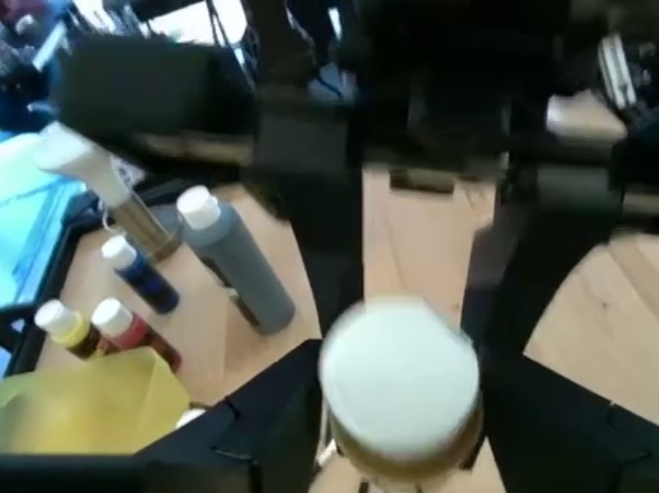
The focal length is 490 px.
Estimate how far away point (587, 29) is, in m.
0.103
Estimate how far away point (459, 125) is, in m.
0.117
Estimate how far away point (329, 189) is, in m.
0.114
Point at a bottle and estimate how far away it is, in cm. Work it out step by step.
Position in the image: (217, 235)
Edges: (215, 275), (255, 243)
Size in pixels = √((255 − 215)² + (275 − 243)²) = 51 px
Real size ≈ 4.3 cm
Distance = focal length × real size / size in pixels = 490 × 4.3 / 51 = 41.3 cm
